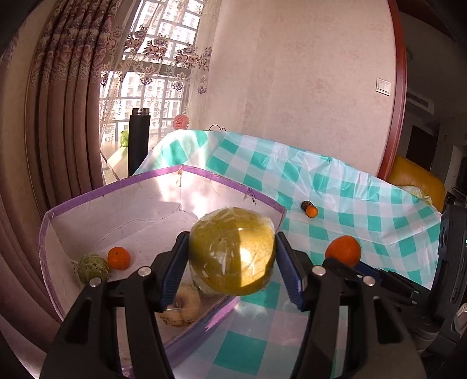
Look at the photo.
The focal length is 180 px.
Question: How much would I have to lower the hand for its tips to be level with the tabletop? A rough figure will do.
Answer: Roughly 16 centimetres

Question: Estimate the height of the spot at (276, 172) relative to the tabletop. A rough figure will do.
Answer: Roughly 7 centimetres

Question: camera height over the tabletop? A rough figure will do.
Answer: Roughly 25 centimetres

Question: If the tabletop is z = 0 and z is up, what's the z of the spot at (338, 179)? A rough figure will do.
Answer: Roughly 10 centimetres

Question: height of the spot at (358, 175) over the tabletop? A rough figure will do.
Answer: Roughly 14 centimetres

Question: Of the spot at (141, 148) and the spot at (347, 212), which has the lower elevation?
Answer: The spot at (347, 212)

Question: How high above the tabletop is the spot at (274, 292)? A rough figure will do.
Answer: Roughly 0 centimetres

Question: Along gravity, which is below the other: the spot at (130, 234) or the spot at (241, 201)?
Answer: The spot at (130, 234)

